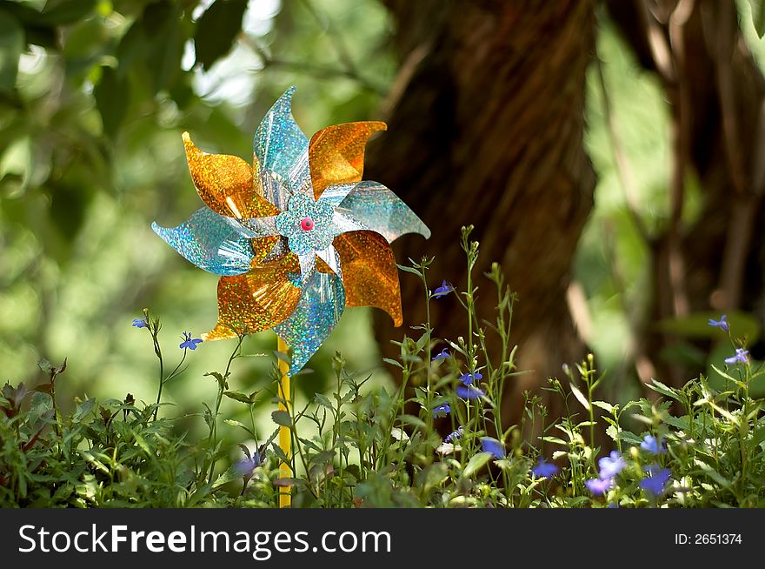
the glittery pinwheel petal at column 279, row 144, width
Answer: About 3.6 cm
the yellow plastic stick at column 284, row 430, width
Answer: About 0.7 cm
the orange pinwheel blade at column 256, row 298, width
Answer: About 4.1 cm
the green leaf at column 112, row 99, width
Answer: About 2.7 cm
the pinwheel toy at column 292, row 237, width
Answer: About 17.3 cm
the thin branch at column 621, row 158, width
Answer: About 1.4 cm
